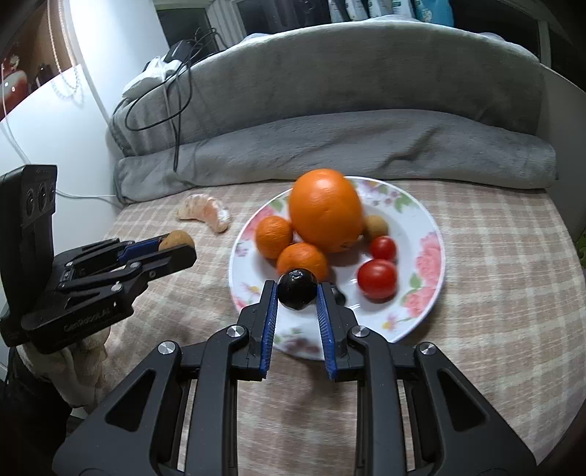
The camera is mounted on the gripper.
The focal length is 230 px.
If the small round dark fruit at (x=297, y=285) were picked up and set down at the flowered white ceramic plate at (x=412, y=225), which way would it have moved across the image: left or right? -> Right
if the fingers only open to 0.01 meters, is the small round dark fruit at (x=297, y=285) too wide for them? Write 1 for yes and 0 for no. -> 1
The flowered white ceramic plate at (x=412, y=225) is fixed. To meet it, should the small round dark fruit at (x=297, y=285) go farther from the camera or closer to the camera? Reply with one of those two words. -> Farther
